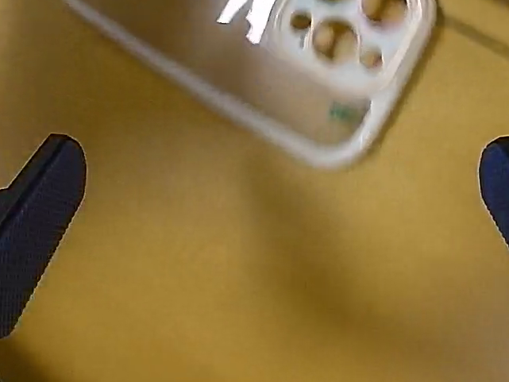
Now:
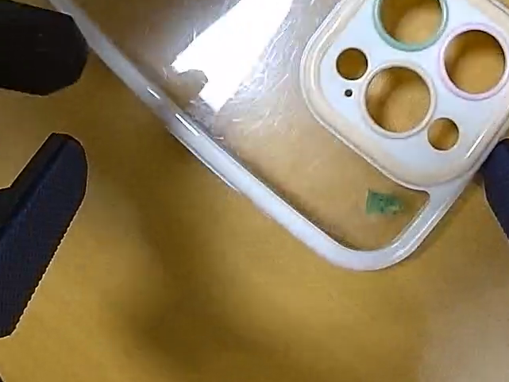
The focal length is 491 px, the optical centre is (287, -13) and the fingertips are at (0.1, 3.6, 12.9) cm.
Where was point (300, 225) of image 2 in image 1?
[282, 138]
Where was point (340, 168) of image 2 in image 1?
[306, 94]
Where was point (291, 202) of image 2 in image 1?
[274, 122]
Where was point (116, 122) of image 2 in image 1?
[139, 89]
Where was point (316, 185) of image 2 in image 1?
[290, 108]
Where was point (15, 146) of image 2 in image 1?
[37, 133]
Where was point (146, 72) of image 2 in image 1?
[156, 50]
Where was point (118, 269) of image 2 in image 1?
[155, 196]
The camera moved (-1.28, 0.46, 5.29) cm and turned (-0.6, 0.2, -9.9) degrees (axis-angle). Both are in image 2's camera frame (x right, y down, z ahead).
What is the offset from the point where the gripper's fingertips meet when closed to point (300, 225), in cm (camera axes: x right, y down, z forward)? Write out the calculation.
Same point in image 1: (282, 138)
Lens distortion: too large to triangulate
Depth by eye ≈ 11.0 cm
Right of the camera ≈ 0.3 cm
Down from the camera ≈ 5.8 cm
Offset = (right, down, depth) − fingertips = (0.3, 5.8, 11.0) − (0.1, 3.6, 12.9) = (0.2, 2.2, -1.9) cm
Would closing now pinch that exact spot? maybe
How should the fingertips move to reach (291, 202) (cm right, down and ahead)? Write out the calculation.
Same point in image 1: (274, 122)
Lens distortion: too large to triangulate
Depth by eye ≈ 11.3 cm
Right of the camera ≈ 0.1 cm
Down from the camera ≈ 5.3 cm
Offset = (right, down, depth) − fingertips = (0.1, 5.3, 11.3) − (0.1, 3.6, 12.9) = (0.0, 1.7, -1.6) cm
Would closing now pinch that exact spot? maybe
